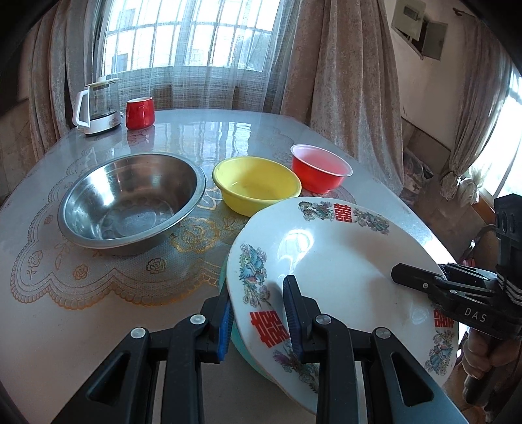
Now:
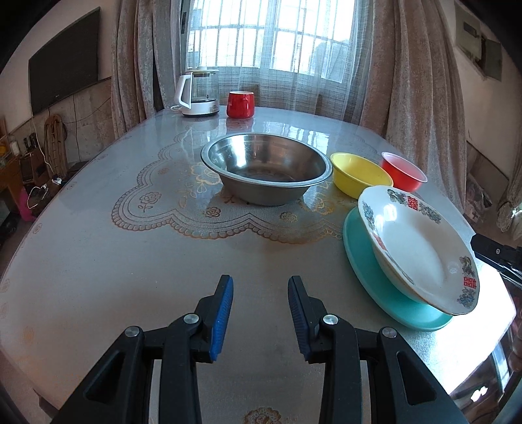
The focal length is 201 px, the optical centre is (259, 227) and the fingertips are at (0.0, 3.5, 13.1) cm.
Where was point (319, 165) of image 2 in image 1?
[193, 186]
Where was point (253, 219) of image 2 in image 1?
[117, 277]
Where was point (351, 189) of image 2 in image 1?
[242, 207]
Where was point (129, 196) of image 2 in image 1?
[21, 258]
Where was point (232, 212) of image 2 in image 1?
[98, 270]
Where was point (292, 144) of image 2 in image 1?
[164, 162]
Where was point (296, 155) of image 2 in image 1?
[169, 175]
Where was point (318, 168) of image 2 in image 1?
[191, 190]
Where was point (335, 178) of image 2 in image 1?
[223, 195]
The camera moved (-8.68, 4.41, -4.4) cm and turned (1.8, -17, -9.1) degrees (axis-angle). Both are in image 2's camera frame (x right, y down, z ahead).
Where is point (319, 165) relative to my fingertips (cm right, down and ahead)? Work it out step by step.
In image 1: (193, 186)
Lens distortion: too large to triangulate
Depth ≈ 26.5 cm
Right of the camera ≈ 8.5 cm
Down from the camera ≈ -8.7 cm
From the fingertips = (right, down, depth) - fingertips = (8.5, -8.7, 26.5) - (0.0, 3.5, 13.1) = (8.5, -12.2, 13.4) cm
Between the fingers? no
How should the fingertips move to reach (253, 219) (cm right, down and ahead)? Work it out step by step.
In image 1: (117, 277)
Lens distortion: too large to triangulate
Depth ≈ 23.3 cm
Right of the camera = (x - centre x) × depth / focal length = (253 - 259) × 23.3 / 201 = -0.7 cm
Down from the camera = (y - centre y) × depth / focal length = (219 - 227) × 23.3 / 201 = -0.9 cm
From the fingertips = (right, down, depth) - fingertips = (-0.7, -0.9, 23.3) - (0.0, 3.5, 13.1) = (-0.7, -4.4, 10.2) cm
Between the fingers? no
